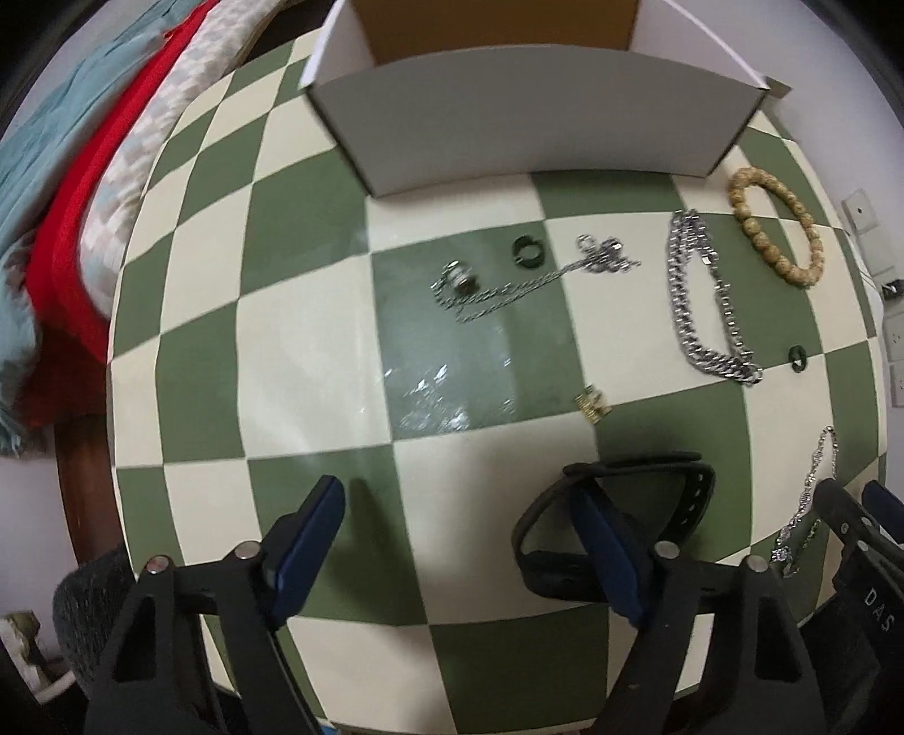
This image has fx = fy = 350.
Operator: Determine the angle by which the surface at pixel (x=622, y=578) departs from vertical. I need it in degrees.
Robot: 6 deg
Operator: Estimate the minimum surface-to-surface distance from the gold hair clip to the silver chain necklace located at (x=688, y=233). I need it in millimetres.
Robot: 41 mm
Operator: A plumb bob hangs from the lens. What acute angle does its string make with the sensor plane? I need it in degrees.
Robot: 78 deg
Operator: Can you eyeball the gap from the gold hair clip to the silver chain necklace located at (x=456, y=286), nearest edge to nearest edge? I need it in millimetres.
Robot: 41 mm
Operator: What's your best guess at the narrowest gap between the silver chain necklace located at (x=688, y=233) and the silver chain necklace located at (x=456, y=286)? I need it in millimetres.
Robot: 13 mm
